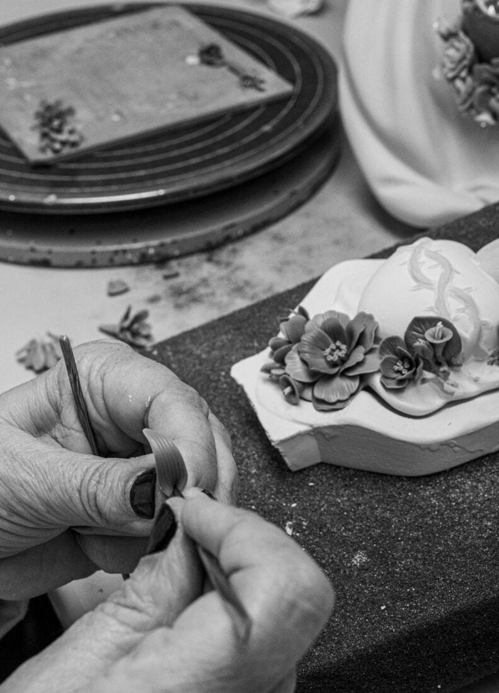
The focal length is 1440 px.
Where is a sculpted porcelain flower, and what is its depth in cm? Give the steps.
Location: (333, 358)
Edge pixels: (307, 399), (361, 312)
Size in the image = sqrt((361 - 307)**2 + (399 - 312)**2) = 102 px
Real size ~ 3.8 cm
Depth = focal length * real size / size in the image = 1440 * 3.8 / 102 = 53.6 cm
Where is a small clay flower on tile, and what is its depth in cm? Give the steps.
Location: (57, 127)
Edge pixels: (43, 99), (67, 151)
Size in the image = sqrt((67 - 43)**2 + (151 - 99)**2) = 57 px
Real size ~ 3.2 cm
Depth = focal length * real size / size in the image = 1440 * 3.2 / 57 = 80.8 cm
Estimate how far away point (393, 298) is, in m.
0.532
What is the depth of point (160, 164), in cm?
79.4
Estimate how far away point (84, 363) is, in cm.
45.8
